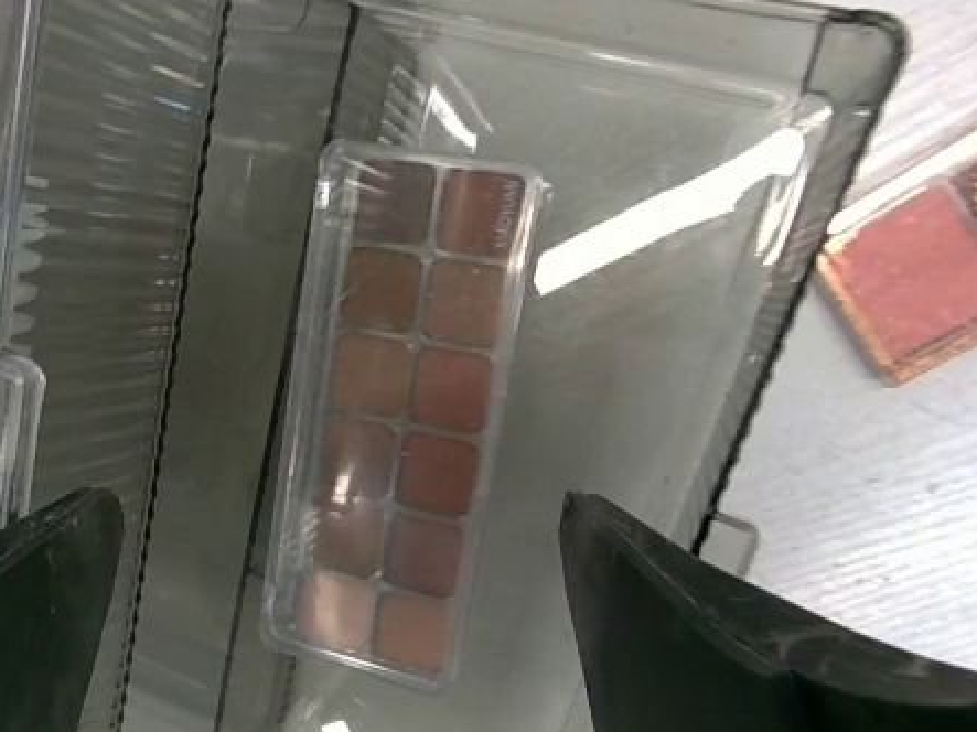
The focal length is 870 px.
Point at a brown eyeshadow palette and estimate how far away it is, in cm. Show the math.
Location: (420, 239)
Opposite edges: (346, 662), (436, 156)
Span in pixels = sqrt((436 - 346)**2 + (662 - 156)**2) = 514 px
Actual span ~ 12.9 cm
Depth = focal length * actual span / span in pixels = 870 * 12.9 / 514 = 21.8 cm
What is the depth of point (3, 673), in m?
0.10
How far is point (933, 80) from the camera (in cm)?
21.6
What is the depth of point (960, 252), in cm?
21.3
